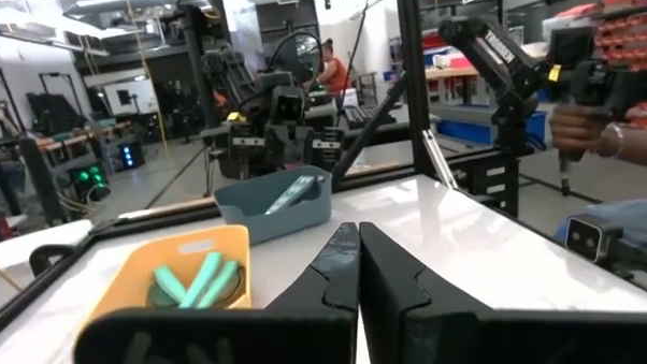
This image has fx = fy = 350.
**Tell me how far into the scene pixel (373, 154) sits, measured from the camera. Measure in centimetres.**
Its depth is about 108.8 cm.

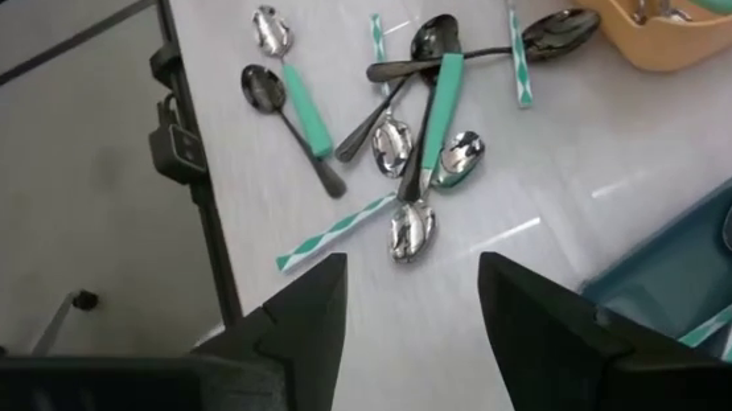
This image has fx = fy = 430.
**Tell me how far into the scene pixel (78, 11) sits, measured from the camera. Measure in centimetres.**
Its depth is about 193.7 cm.

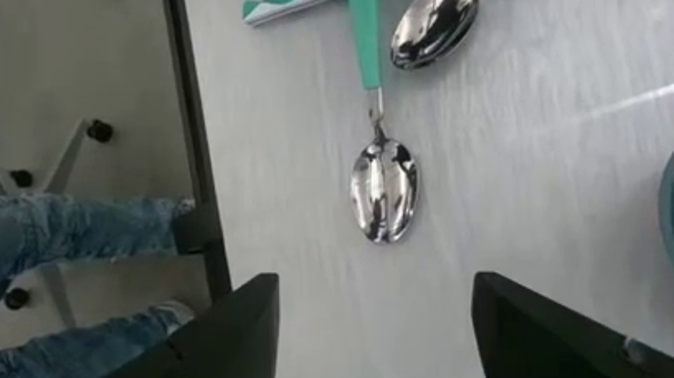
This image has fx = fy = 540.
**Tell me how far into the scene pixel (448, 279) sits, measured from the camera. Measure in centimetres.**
Its depth is about 28.5 cm.

